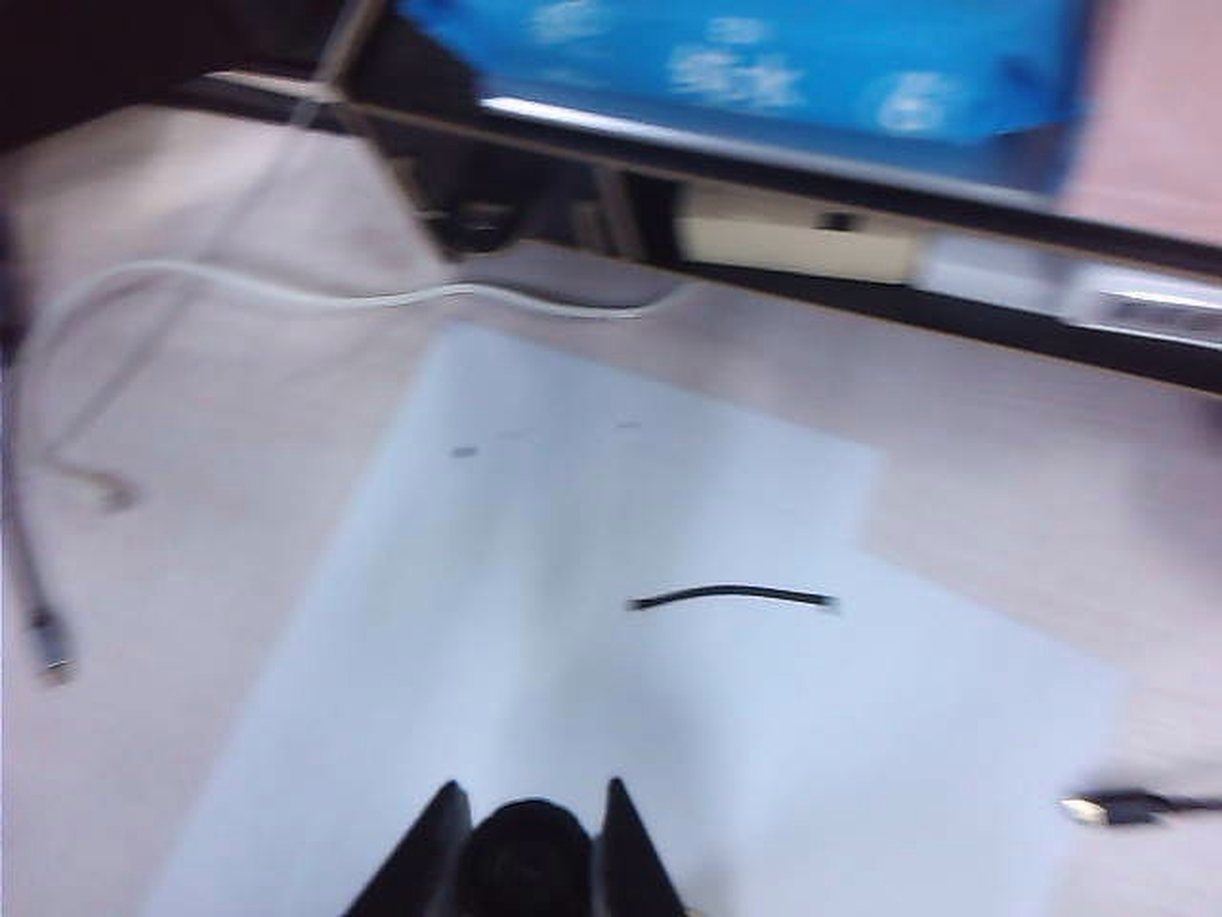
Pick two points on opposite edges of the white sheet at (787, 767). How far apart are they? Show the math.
Real size ≈ 30.9 cm
Edges: (297, 615), (1062, 853)
Size in the image = √((1062 − 297)² + (853 − 615)²) = 801 px
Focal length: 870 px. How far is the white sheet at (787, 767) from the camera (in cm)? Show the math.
Distance from the camera = focal length × real size / size in the image = 870 × 30.9 / 801 = 33.6 cm
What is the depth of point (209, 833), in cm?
34.9
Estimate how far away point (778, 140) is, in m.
0.279
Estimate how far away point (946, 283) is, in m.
0.330
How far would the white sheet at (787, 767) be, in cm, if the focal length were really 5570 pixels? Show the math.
Distance from the camera = focal length × real size / size in the image = 5570 × 30.9 / 801 = 214.9 cm
